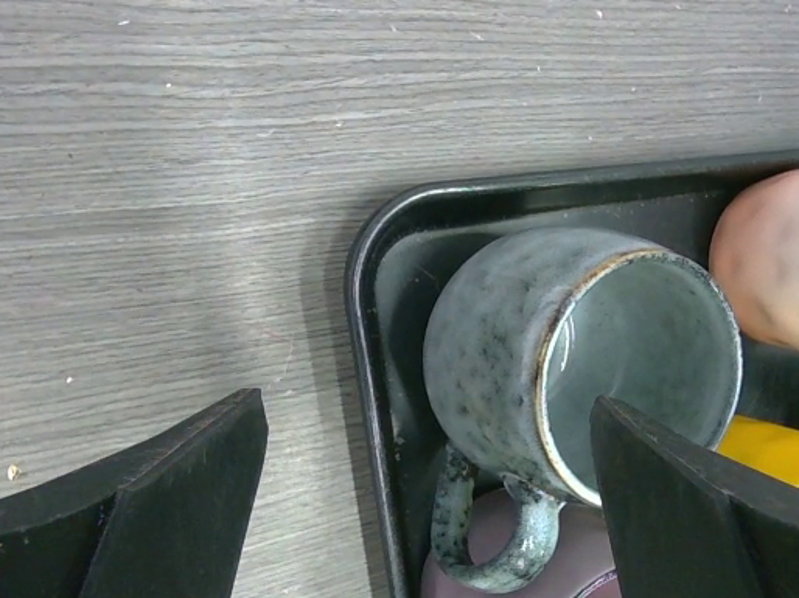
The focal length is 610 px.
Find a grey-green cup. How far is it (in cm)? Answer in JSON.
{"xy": [557, 317], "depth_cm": 16.5}
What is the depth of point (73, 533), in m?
0.070
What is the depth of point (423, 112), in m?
0.235
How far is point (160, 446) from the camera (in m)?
0.104
